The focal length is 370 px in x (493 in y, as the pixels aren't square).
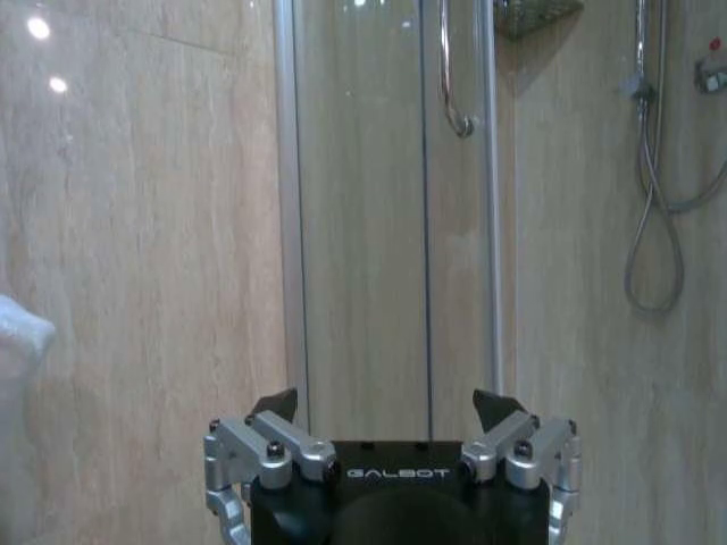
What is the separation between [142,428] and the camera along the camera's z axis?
0.65 meters

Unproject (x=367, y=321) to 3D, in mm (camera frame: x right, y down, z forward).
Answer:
(-1, 57, 605)

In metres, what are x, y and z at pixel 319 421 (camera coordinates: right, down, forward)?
(-0.098, 0.223, 0.751)

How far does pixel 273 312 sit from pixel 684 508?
1.06 metres

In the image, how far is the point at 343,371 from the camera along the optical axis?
669 millimetres

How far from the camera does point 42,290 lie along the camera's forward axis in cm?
56.7

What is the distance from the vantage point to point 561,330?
44.26 inches

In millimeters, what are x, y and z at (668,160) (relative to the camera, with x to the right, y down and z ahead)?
(732, -209, 900)

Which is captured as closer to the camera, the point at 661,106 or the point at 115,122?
the point at 115,122

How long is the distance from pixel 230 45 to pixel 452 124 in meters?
0.49

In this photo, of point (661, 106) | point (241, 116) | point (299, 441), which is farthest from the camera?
point (661, 106)

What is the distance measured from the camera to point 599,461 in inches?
41.75

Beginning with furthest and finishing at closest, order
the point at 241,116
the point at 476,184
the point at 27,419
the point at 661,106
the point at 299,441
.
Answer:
1. the point at 661,106
2. the point at 241,116
3. the point at 27,419
4. the point at 476,184
5. the point at 299,441

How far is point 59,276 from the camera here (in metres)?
0.58

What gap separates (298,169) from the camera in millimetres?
752

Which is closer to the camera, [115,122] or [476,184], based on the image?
[476,184]

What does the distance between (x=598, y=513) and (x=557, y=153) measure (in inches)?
31.64

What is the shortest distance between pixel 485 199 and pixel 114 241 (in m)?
0.59

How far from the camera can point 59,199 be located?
0.57 metres

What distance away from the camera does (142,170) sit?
2.086 ft

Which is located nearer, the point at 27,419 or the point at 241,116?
the point at 27,419

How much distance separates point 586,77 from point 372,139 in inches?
31.67

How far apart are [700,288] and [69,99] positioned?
51.27 inches
